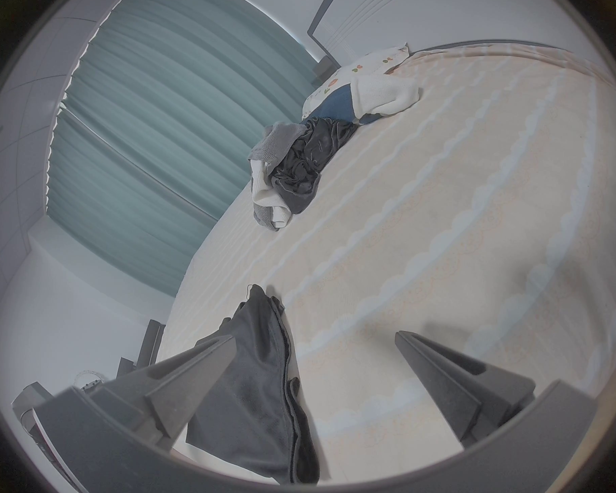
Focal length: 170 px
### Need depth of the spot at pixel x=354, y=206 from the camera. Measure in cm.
23.0

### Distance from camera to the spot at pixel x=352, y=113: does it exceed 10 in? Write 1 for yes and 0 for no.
1

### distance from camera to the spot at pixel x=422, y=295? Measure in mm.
117

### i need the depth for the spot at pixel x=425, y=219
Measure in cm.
14.5

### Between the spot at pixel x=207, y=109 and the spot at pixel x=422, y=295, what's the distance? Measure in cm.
175.0

